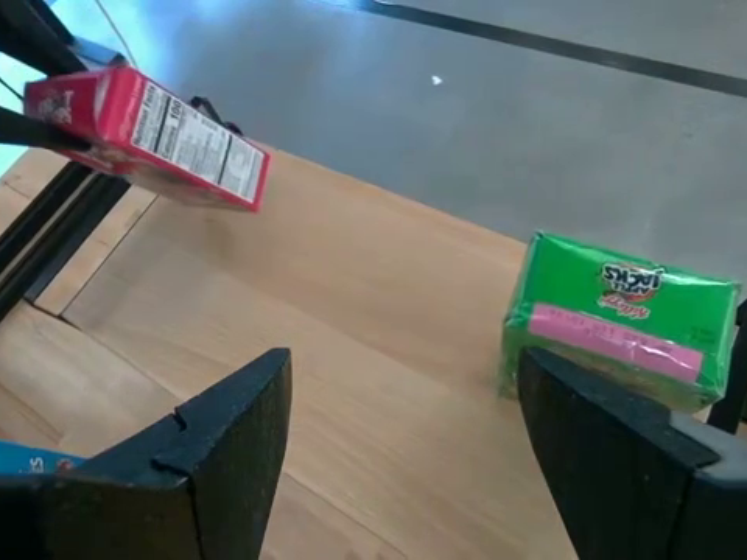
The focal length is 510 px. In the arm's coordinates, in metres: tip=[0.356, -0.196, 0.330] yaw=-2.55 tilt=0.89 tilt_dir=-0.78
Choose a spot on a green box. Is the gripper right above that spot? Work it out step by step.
Green box: at (617, 318)
Spot straight below the gripper: (465, 482)
Offset right in the image: about 0.062 m
Offset up in the image: about 0.037 m
Image right, in the arm's axes = (cos(yaw), sin(yaw)) = (cos(-2.55), sin(-2.55)) = (-0.830, -0.558)
Image up, in the arm's axes = (-sin(yaw), cos(yaw)) = (0.558, -0.830)
Move = offset right * image right + offset up * image up = 0.062 * (-0.830, -0.558) + 0.037 * (0.558, -0.830) = (-0.031, -0.065) m
New position = tip + move = (0.356, -0.196) + (-0.031, -0.065) = (0.325, -0.261) m
Length of the move = sqrt((-0.031)^2 + (-0.065)^2) = 0.072 m
Lined up (within 0.02 m)? 0.072 >= 0.02, so no
